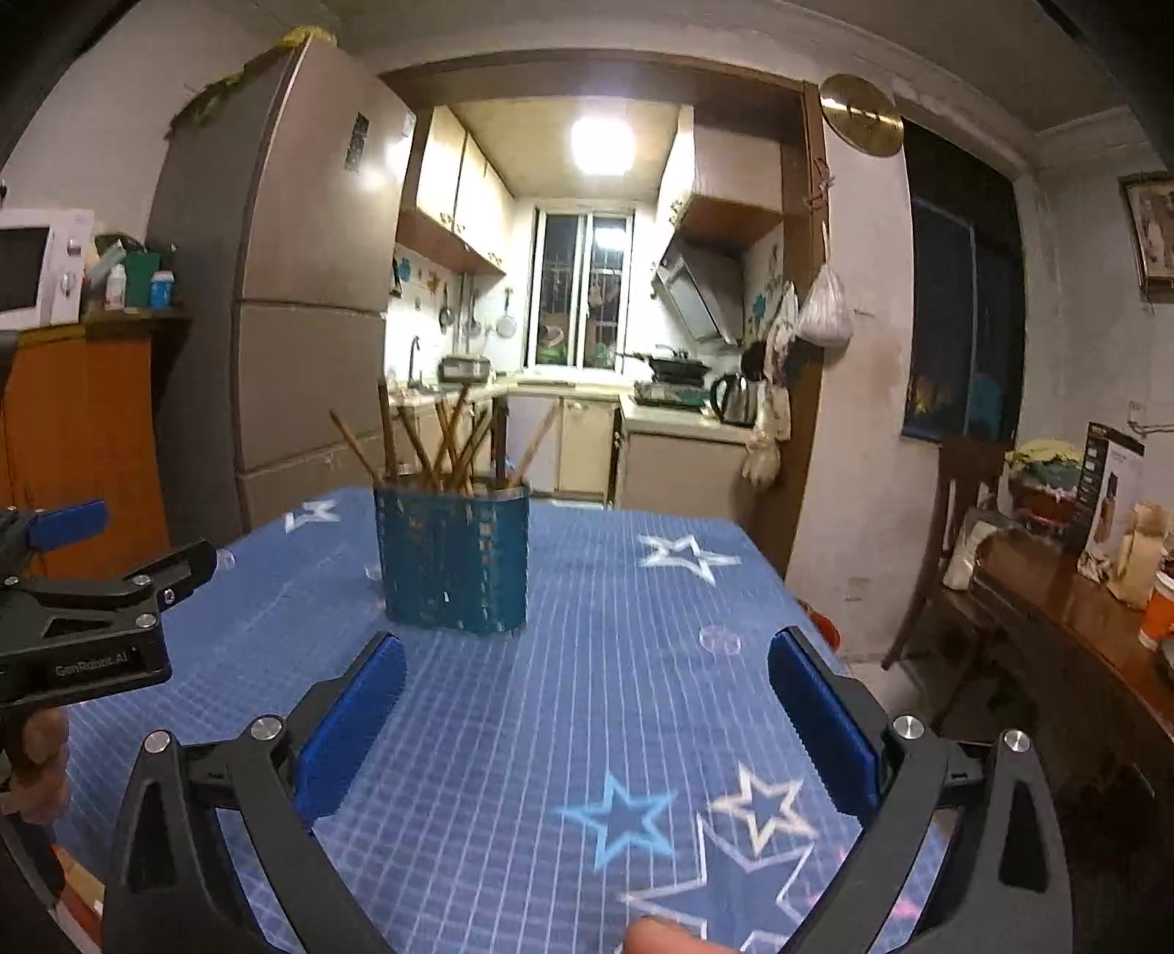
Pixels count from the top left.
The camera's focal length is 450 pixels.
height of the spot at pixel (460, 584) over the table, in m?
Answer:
0.05
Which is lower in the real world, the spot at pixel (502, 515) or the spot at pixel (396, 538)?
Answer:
spot at pixel (396, 538)
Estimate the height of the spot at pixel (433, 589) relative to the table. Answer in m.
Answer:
0.05
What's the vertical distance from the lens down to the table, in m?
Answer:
0.25
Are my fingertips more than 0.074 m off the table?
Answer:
yes
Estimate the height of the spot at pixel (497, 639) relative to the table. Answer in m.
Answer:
0.00
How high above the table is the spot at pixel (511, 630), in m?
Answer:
0.00
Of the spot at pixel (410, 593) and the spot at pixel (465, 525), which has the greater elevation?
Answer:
spot at pixel (465, 525)
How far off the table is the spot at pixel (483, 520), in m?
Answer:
0.12
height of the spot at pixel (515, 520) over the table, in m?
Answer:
0.12
